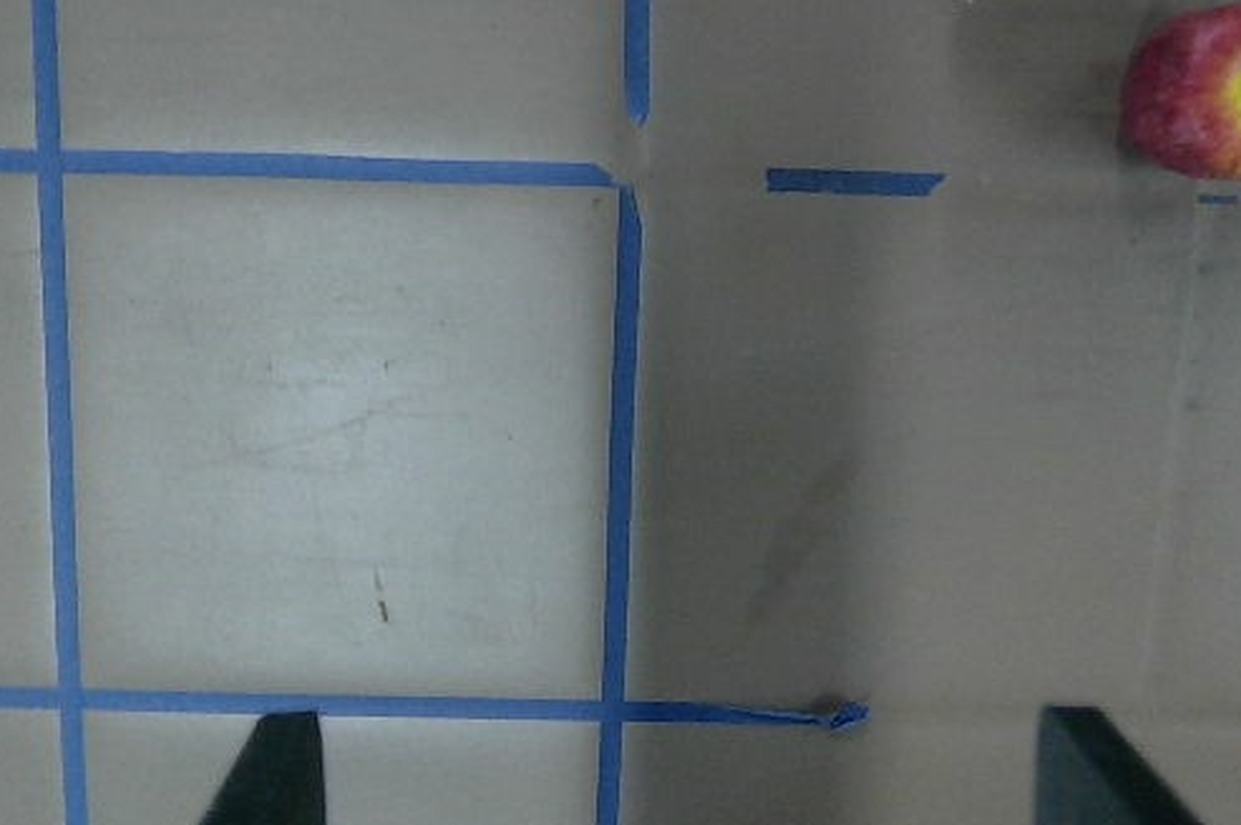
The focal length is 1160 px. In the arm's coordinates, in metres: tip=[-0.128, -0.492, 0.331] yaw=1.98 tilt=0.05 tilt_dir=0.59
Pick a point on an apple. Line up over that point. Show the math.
Apple: at (1234, 86)
Spot straight below the gripper: (618, 321)
Offset right in the image ≈ 0.224 m
Offset up in the image ≈ 0.094 m
Image right, in the arm's axes = (cos(yaw), sin(yaw)) = (cos(1.98), sin(1.98)) = (-0.398, 0.917)
Image up, in the arm's axes = (-sin(yaw), cos(yaw)) = (-0.917, -0.398)
Move = offset right × image right + offset up × image up = 0.224 × (-0.398, 0.917) + 0.094 × (-0.917, -0.398) = (-0.175, 0.168) m
Target = tip + move = (-0.128, -0.492) + (-0.175, 0.168) = (-0.303, -0.324) m
Distance to move = √((-0.175)² + 0.168²) = 0.243 m
Lined up to begin with (within 0.02 m)? 0.243 ≥ 0.02, so no
